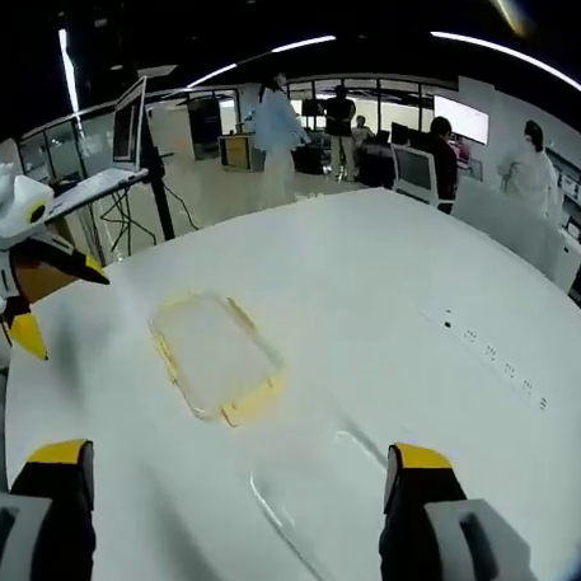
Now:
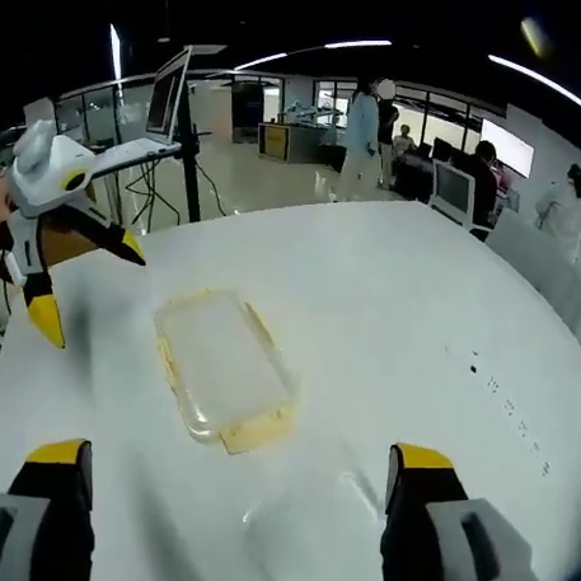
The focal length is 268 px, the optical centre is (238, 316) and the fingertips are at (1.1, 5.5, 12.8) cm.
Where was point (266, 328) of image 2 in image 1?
[248, 317]
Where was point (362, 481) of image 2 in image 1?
[357, 433]
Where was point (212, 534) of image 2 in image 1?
[223, 499]
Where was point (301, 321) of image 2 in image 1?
[280, 306]
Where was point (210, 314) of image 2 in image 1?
[198, 314]
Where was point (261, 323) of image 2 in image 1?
[243, 313]
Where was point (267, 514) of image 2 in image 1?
[269, 472]
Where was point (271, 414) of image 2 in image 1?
[263, 386]
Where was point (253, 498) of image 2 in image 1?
[256, 461]
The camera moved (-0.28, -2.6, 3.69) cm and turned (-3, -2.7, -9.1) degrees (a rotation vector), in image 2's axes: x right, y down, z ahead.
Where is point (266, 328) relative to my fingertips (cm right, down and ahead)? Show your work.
Match in image 1: (248, 317)
Lens distortion: small
Corrected for the turn = (248, 317) rotated by (3, 2.7, 9.1) degrees = (261, 306)
Disparity in y = 306 - 328 = -22 px
Pixels from centre = 306 - 316 = -10 px
Depth = (focal length * move down - pixels from centre * move ahead) / disparity = (268 * (-2.6) - (-10) * 3.69) / (-22) = (-696.8 - (-36.9)) / (-22) = -659.9 / (-22) = 30.0 cm
Right of the camera = (x - centre x) * depth / focal length = (266 - 238) * 30.0 / 268 = 3.1 cm
Down from the camera = (y - centre y) * depth / focal length = (328 - 316) * 30.0 / 268 = 1.3 cm
From the fingertips = (right, down, depth) - fingertips = (3.1, 1.3, 30.0) - (1.1, 5.5, 12.8) = (2.0, -4.2, 17.2) cm
Is that point where the fingertips would close? no
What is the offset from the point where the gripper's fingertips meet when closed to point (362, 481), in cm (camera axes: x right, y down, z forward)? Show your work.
Match in image 1: (357, 433)
Lens distortion: too large to triangulate
Estimated depth: about 17.5 cm
Right of the camera: about 10.4 cm
Down from the camera: about 13.7 cm
From the fingertips = (right, down, depth) - fingertips = (10.4, 13.7, 17.5) - (1.1, 5.5, 12.8) = (9.3, 8.2, 4.7) cm
Is that point where the fingertips would close? no
